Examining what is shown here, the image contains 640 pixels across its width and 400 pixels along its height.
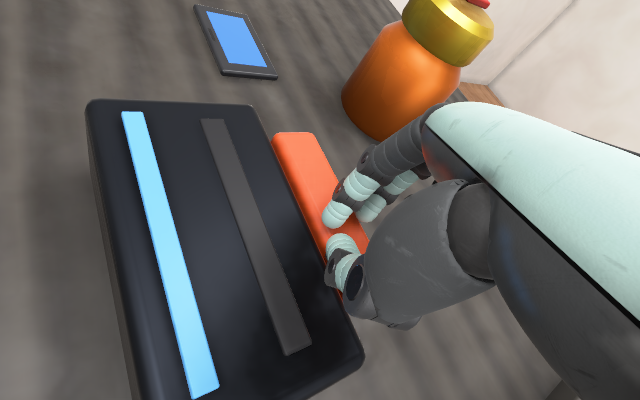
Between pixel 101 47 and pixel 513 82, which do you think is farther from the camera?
pixel 513 82

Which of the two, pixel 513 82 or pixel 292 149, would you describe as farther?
pixel 513 82

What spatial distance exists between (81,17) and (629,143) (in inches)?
123.41

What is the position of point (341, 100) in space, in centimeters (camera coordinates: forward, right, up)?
(40.9, 2.6, 12.2)

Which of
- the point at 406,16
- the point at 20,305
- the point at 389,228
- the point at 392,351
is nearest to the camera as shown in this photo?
the point at 389,228

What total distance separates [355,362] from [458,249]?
0.365 ft

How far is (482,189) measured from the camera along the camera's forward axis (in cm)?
7.4

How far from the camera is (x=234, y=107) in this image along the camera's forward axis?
21.8 centimetres

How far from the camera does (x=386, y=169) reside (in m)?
0.150

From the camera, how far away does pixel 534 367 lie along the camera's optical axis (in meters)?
0.310

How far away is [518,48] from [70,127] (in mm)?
3298

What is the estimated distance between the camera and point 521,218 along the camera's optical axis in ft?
0.196

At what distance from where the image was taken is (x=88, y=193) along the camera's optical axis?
216 millimetres

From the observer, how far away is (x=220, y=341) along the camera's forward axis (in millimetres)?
139

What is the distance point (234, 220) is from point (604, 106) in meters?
3.147

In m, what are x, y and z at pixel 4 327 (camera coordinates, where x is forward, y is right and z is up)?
(0.164, -0.155, -0.063)

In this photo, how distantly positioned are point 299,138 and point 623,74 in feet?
10.111

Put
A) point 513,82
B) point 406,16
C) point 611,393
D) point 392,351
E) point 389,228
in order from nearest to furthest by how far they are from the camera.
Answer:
point 611,393
point 389,228
point 392,351
point 406,16
point 513,82

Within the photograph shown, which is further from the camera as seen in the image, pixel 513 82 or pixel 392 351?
pixel 513 82

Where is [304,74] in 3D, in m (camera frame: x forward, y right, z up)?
(0.406, -0.019, 0.153)

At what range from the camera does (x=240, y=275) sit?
0.518 ft

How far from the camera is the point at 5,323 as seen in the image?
6.48 inches

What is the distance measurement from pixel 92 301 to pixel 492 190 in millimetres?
208
